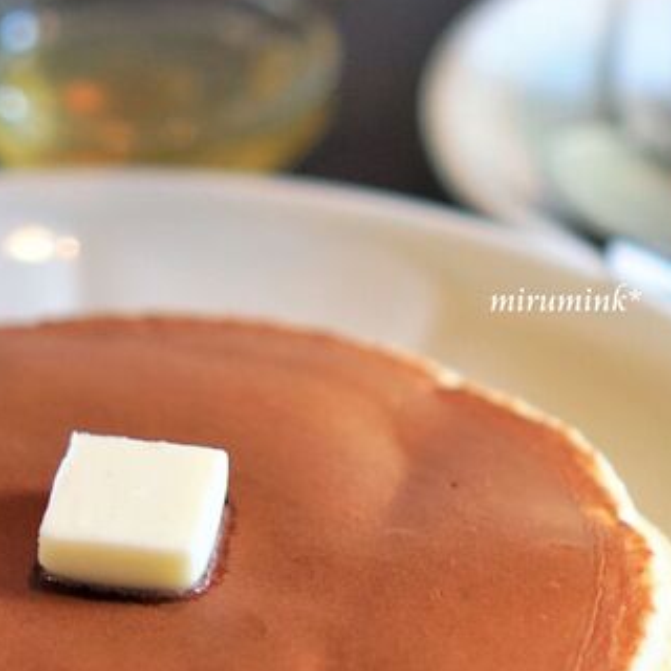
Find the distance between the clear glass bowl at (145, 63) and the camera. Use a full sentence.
The distance between the lens and the clear glass bowl at (145, 63) is 51.2 centimeters.
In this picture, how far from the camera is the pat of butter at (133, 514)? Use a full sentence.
The distance between the lens and the pat of butter at (133, 514) is 34.5 centimeters.
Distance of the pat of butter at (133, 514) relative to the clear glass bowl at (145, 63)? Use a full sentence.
The straight-line distance between the clear glass bowl at (145, 63) and the pat of butter at (133, 514) is 19.0 centimeters.
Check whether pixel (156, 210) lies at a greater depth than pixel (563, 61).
nope
